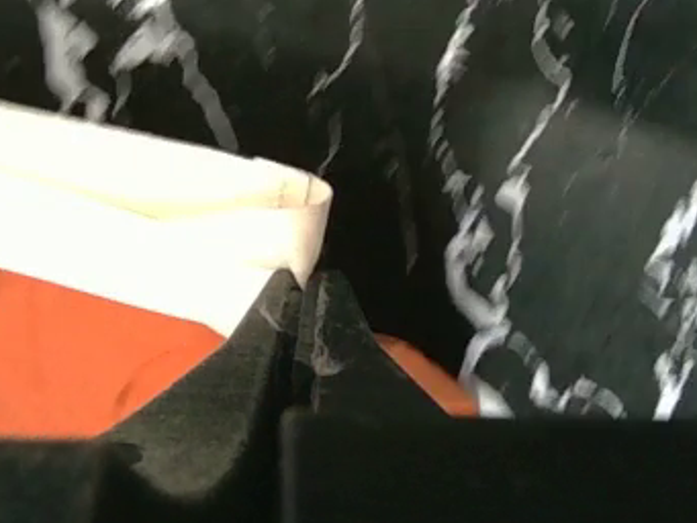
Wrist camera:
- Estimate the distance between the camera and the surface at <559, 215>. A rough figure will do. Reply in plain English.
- The surface at <559, 215> appears at a camera distance of 9 inches.
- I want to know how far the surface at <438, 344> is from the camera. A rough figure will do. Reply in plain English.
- From the lens, the surface at <438, 344> is about 10 inches away.
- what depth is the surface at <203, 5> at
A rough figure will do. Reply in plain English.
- In this image, the depth of the surface at <203, 5> is roughly 9 inches.
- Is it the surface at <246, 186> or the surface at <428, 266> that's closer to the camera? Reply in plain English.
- Between the surface at <428, 266> and the surface at <246, 186>, the nearer to the camera turns out to be the surface at <246, 186>.
